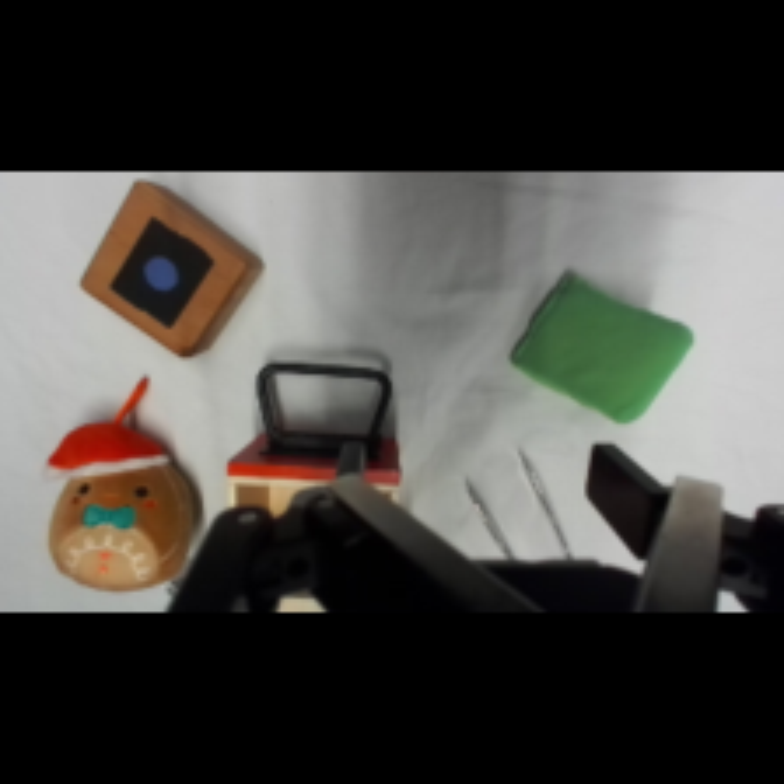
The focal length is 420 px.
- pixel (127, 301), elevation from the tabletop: 39 millimeters
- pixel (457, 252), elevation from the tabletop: 0 millimeters
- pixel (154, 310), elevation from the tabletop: 39 millimeters
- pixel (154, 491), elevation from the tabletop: 45 millimeters
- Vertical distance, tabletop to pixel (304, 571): 269 millimeters
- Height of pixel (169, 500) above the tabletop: 41 millimeters
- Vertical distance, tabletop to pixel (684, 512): 272 millimeters
